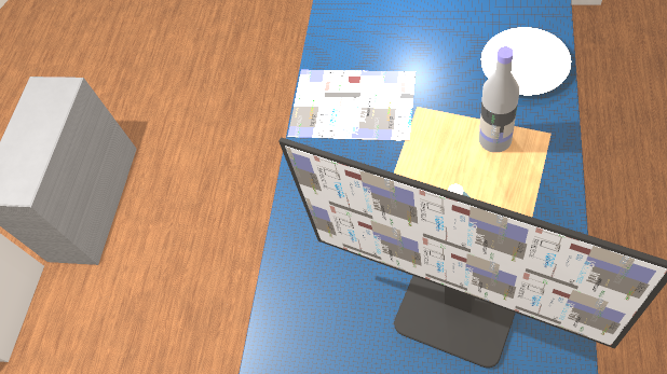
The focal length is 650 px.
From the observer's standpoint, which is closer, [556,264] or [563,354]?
[556,264]

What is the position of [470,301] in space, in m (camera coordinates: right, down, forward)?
(0.262, 0.220, 1.241)

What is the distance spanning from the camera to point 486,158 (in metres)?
1.480

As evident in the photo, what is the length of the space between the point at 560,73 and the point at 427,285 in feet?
2.073

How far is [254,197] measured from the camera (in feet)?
8.407

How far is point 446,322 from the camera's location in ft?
4.252

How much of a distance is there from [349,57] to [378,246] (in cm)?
68.1

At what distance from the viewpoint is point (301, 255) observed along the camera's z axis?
1.429 metres

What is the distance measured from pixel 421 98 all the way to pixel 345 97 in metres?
0.188

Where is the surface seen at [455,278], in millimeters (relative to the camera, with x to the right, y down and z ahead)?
(217, 163, 1147)

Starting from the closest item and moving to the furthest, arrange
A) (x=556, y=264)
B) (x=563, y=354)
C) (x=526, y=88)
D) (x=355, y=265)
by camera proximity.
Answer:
1. (x=556, y=264)
2. (x=563, y=354)
3. (x=355, y=265)
4. (x=526, y=88)

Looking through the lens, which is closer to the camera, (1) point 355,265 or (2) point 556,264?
(2) point 556,264

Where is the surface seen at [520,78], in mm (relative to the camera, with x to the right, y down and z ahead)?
(459, -267, 1575)

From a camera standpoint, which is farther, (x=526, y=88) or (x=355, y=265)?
(x=526, y=88)

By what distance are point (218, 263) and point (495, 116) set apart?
54.74 inches

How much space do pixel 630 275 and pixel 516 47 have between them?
89.6 centimetres

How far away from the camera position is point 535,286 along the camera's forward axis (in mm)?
1028

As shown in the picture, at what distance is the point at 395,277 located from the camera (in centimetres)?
137.1

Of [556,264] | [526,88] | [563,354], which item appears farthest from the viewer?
[526,88]

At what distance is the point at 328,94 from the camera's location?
5.381 feet

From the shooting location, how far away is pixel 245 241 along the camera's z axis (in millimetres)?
2471

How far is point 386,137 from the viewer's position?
5.084 ft

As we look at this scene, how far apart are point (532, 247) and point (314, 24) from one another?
105.4 centimetres
